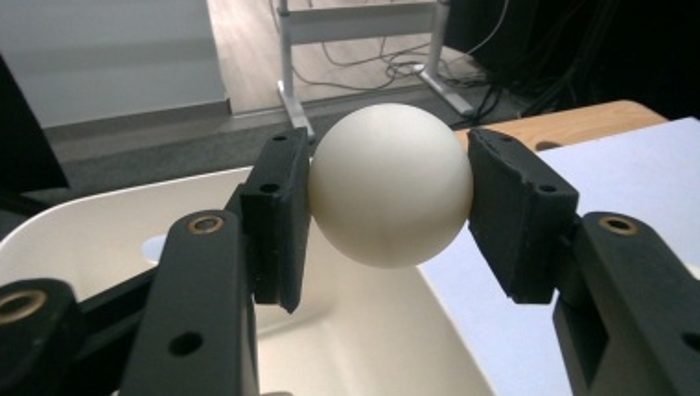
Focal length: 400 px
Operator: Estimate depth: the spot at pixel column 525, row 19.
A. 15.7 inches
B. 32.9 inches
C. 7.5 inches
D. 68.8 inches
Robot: D.
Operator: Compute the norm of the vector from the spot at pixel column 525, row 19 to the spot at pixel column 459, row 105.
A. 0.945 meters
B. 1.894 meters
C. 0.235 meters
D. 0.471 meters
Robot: D.
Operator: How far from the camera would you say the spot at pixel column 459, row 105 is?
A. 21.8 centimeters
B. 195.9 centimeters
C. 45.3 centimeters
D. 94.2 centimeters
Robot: B.
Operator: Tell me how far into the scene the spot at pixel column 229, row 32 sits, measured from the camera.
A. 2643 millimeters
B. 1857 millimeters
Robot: A.
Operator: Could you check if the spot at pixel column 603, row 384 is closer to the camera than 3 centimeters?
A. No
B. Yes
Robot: A.
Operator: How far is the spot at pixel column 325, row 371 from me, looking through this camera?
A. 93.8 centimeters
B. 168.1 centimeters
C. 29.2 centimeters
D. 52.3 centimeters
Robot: C.
